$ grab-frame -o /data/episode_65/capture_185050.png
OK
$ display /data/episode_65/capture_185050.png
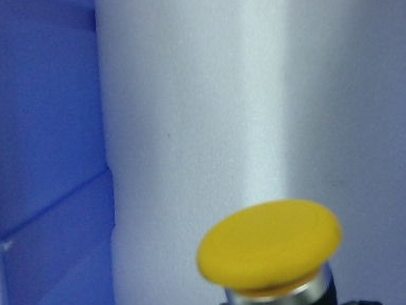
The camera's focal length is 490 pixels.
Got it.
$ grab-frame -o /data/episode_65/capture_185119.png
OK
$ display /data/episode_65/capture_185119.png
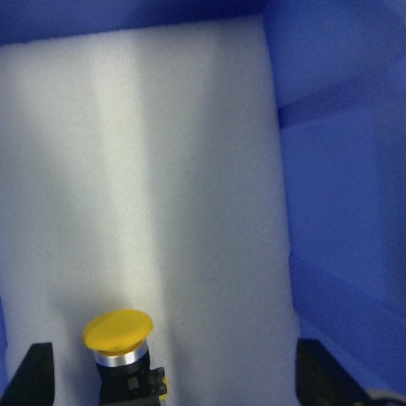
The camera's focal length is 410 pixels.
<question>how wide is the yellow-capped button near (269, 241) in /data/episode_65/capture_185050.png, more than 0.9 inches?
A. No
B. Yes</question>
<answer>B.</answer>
